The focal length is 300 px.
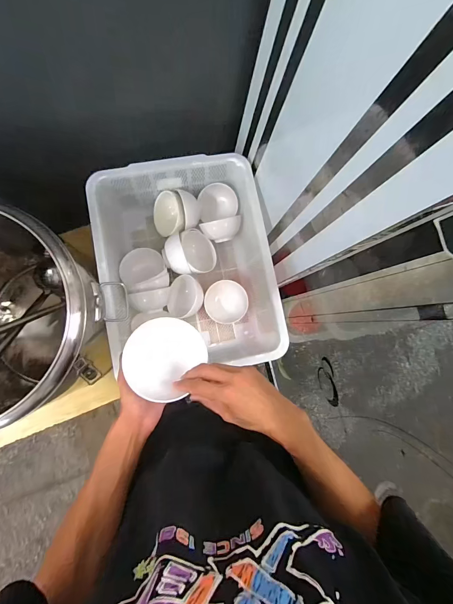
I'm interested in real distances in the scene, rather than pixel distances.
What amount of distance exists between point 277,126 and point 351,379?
1.444m

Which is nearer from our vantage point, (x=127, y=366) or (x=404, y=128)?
(x=404, y=128)

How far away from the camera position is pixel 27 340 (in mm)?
1057

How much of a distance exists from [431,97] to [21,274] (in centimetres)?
116.4

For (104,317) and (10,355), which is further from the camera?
(10,355)

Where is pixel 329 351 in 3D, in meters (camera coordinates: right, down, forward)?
(0.537, 0.259, 1.551)

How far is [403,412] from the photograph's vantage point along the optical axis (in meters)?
1.659

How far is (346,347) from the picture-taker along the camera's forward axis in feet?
5.358

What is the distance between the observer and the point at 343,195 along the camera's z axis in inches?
17.92

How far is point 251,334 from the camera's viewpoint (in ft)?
2.864

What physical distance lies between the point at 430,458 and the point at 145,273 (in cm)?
184.8

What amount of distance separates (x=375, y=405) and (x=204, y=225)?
1463 millimetres

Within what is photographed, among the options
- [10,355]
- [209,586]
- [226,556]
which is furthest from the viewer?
[10,355]

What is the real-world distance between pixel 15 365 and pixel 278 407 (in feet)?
3.302

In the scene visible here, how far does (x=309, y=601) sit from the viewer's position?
0.726 feet

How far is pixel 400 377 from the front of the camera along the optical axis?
1.665m

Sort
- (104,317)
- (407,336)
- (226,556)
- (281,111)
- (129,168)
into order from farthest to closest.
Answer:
(407,336) → (129,168) → (104,317) → (281,111) → (226,556)

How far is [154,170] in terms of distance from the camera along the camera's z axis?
2.568 feet

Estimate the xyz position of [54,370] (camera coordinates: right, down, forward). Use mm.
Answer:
(-328, 131, 567)

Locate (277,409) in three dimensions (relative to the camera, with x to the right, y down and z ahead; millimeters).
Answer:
(69, 147, 406)

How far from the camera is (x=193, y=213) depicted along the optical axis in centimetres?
85.1

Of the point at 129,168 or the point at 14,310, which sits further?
the point at 14,310

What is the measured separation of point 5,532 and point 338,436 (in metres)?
1.683
